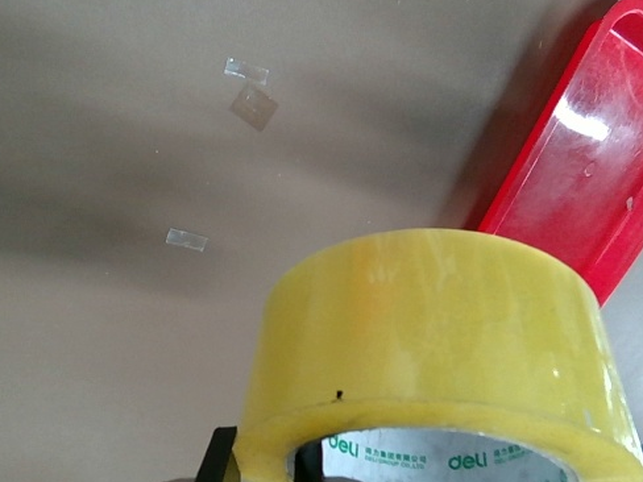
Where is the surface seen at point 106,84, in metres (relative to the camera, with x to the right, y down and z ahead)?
(-0.133, -0.096, 0.313)

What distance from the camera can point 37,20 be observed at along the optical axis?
0.282 metres

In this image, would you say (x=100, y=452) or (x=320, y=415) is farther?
(x=100, y=452)

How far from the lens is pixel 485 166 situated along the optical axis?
0.486 metres

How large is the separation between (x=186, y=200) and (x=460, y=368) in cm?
29.9

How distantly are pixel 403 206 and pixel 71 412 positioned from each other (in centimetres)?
33.7

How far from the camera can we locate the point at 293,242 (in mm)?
430

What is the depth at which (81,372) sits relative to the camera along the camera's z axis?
0.398 metres

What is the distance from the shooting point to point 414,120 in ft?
1.400

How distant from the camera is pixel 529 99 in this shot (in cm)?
47.0

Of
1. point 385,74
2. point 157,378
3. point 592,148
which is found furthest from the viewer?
point 592,148

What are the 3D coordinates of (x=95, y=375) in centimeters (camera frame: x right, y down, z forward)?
(-18.5, 11.1, 40.5)

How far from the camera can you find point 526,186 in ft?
1.680

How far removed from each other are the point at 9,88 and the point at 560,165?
0.477 meters

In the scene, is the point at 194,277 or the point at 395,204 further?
the point at 395,204

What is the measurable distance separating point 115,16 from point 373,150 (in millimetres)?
213

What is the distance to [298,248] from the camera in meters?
0.435

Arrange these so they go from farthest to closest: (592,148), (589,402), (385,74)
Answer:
(592,148), (385,74), (589,402)

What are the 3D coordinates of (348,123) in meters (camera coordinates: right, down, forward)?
(0.021, -0.091, 0.401)

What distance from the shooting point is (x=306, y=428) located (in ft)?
0.385

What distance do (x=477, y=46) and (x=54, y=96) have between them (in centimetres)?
31.6

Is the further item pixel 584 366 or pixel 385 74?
pixel 385 74

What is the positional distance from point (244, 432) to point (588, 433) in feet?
0.260
